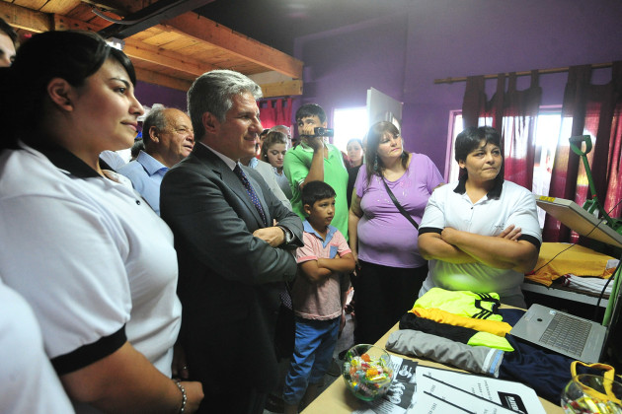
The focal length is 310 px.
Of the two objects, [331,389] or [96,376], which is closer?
[96,376]

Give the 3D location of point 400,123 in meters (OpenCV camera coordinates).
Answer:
(1.28, -1.20, 4.48)

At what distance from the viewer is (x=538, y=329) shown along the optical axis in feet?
3.68

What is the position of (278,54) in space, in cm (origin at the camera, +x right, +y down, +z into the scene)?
(-52, -247, 505)

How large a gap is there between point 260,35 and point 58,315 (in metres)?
5.56

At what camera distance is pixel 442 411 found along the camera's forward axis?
80 centimetres

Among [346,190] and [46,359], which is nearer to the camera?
[46,359]

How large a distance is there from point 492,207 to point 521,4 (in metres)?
3.57

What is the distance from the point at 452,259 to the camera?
147 cm

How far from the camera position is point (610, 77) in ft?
10.9

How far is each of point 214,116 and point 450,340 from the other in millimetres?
1129

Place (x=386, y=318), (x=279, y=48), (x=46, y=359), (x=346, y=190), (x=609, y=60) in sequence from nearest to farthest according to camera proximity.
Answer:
(x=46, y=359)
(x=386, y=318)
(x=346, y=190)
(x=609, y=60)
(x=279, y=48)

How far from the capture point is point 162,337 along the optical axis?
2.54 feet

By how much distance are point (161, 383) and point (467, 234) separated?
1303 mm

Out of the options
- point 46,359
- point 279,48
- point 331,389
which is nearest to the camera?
point 46,359

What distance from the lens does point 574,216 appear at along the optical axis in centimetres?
170

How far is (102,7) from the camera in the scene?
2.94 metres

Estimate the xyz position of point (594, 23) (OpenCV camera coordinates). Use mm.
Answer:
(3054, -1981, 3354)

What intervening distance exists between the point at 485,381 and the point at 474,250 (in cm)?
60

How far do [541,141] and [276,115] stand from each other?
415cm

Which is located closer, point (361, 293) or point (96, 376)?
point (96, 376)

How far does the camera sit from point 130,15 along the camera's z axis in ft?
10.1

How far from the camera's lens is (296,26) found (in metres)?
5.24
